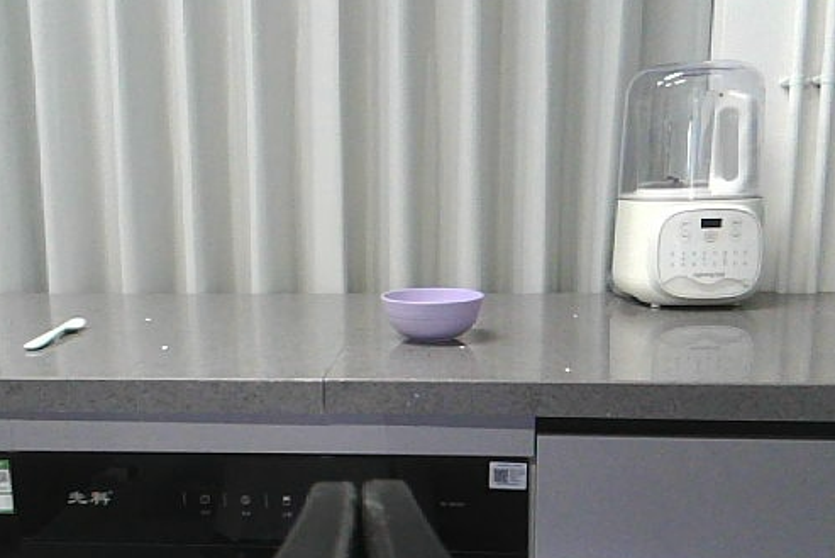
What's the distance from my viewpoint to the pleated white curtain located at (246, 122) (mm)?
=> 1489 mm.
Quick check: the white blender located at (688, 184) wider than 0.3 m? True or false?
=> False.
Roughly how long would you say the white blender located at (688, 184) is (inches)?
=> 14.1 in.
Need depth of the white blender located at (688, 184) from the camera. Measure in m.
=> 1.290 m.
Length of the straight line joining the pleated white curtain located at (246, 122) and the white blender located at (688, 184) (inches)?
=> 29.4 in.
